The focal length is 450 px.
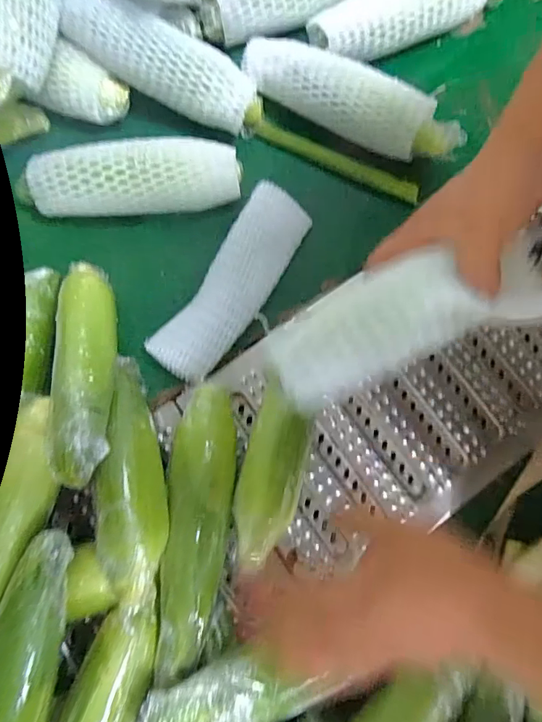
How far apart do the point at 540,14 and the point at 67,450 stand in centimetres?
78.5

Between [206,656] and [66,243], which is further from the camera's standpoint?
[66,243]

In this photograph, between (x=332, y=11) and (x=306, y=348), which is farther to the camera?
(x=332, y=11)

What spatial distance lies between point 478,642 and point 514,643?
18mm

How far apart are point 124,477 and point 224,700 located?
175 mm

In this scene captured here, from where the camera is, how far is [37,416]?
0.369 meters

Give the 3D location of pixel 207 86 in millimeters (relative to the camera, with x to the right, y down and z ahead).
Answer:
(-66, -284, 467)

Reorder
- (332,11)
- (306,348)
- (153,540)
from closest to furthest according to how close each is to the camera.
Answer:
(306,348) → (153,540) → (332,11)

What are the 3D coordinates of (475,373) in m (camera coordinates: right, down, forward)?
(0.210, 0.012, 0.464)

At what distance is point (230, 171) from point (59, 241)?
0.199 m

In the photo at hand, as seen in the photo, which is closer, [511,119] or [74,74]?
[511,119]

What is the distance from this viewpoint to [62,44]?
467 mm

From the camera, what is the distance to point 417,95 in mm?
470

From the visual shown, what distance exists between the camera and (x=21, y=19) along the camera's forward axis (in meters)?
0.403

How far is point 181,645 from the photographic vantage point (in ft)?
1.170

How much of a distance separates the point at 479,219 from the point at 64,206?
388 millimetres

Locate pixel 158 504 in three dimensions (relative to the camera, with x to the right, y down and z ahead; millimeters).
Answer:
(-87, 112, 351)

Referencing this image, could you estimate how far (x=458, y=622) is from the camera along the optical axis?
0.823 ft

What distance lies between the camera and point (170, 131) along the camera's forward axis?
0.527 m

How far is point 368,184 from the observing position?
0.514 m

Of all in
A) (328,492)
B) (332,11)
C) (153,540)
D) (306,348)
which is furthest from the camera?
(332,11)

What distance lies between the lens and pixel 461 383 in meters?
0.463

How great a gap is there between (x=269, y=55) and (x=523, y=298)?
15.21 inches
